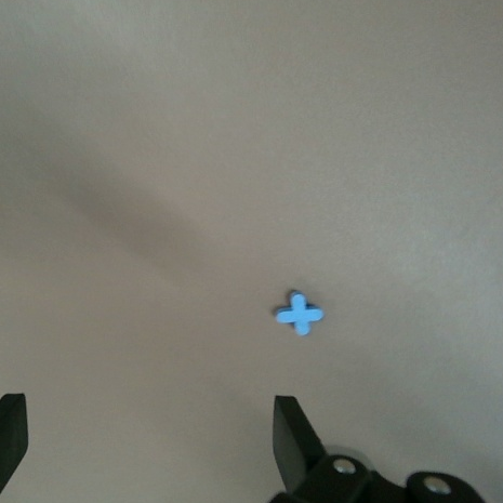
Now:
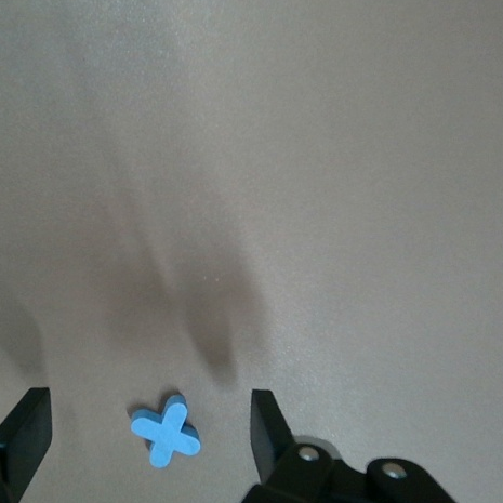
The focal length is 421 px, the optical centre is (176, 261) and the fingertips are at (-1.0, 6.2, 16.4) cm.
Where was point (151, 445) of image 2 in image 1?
[294, 324]
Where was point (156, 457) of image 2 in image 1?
[300, 329]
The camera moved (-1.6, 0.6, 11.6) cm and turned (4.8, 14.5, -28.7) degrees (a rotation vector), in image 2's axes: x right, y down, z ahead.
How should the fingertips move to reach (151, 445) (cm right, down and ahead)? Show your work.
Match in image 1: (294, 324)
Lens distortion: small
Without the rotation = (294, 324) rotated by (-4.8, -14.5, 28.7) degrees = (137, 380)
Disparity in y = 380 - 445 = -65 px
Pixels from centre = 380 - 261 = 119 px
Depth = (focal length · move down - pixels from centre · move ahead) / disparity = (421 · 0.6 - 119 · 11.6) / (-65) = (252.6 - 1380.4) / (-65) = -1127.8 / (-65) = 17.4 cm
Right of the camera = (x - centre x) · depth / focal length = (151 - 176) · 17.4 / 421 = -1.0 cm
Down from the camera = (y - centre y) · depth / focal length = (445 - 261) · 17.4 / 421 = 7.6 cm
Offset = (right, down, depth) - fingertips = (-1.0, 7.6, 17.4) - (-1.0, 6.2, 16.4) = (0.0, 1.4, 1.0) cm
Is that point where the fingertips would close? maybe
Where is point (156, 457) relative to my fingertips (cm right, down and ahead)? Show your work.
Match in image 1: (300, 329)
Lens distortion: small
Without the rotation = (300, 329) rotated by (-4.8, -14.5, 28.7) degrees = (140, 387)
Disparity in y = 387 - 457 = -70 px
Pixels from centre = 387 - 261 = 126 px
Depth = (focal length · move down - pixels from centre · move ahead) / disparity = (421 · 0.6 - 126 · 11.6) / (-70) = (252.6 - 1461.6) / (-70) = -1209 / (-70) = 17.3 cm
Right of the camera = (x - centre x) · depth / focal length = (156 - 176) · 17.3 / 421 = -0.8 cm
Down from the camera = (y - centre y) · depth / focal length = (457 - 261) · 17.3 / 421 = 8.1 cm
Offset = (right, down, depth) - fingertips = (-0.8, 8.1, 17.3) - (-1.0, 6.2, 16.4) = (0.2, 1.9, 0.9) cm
Is that point where the fingertips would close? no
